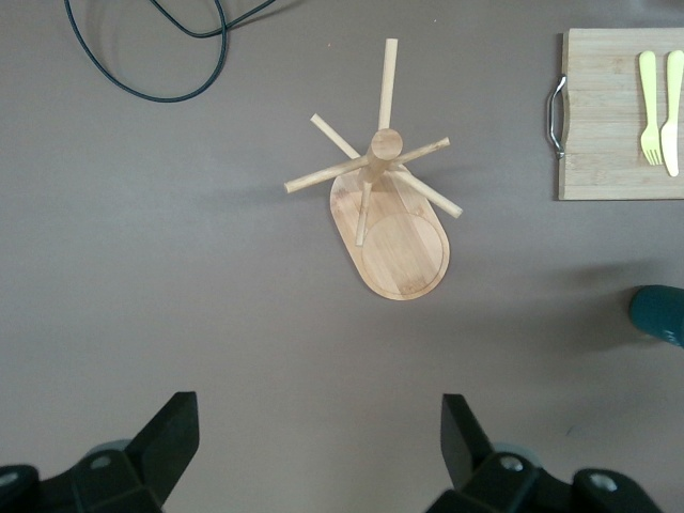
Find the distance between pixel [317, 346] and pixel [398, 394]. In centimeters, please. Approximately 14.4cm.
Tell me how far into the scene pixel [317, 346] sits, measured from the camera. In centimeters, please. Approximately 62.3cm.
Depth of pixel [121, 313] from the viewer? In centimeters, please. Approximately 61.2cm.
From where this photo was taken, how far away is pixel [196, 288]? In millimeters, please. Approximately 611mm.
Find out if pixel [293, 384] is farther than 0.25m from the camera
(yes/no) Yes.
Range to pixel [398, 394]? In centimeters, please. Approximately 63.2cm.
